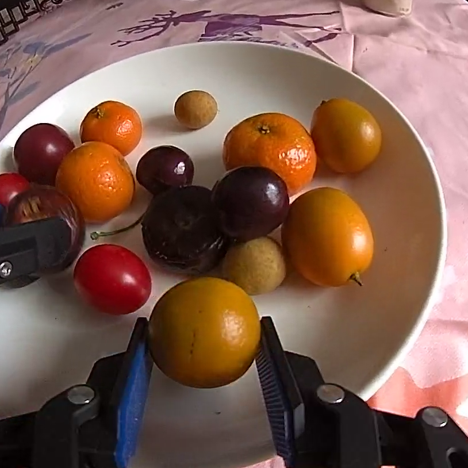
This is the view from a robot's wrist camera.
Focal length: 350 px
Based on the image, is the red tomato at (111, 276) more than 2 cm across? Yes or no? -> yes
For the red tomato at (111, 276) to reach the location of the white plate at (46, 339), what distances along the camera's left/right, up/down and forward/back are needed? -> left 3.8 cm, down 3.2 cm, forward 1.5 cm
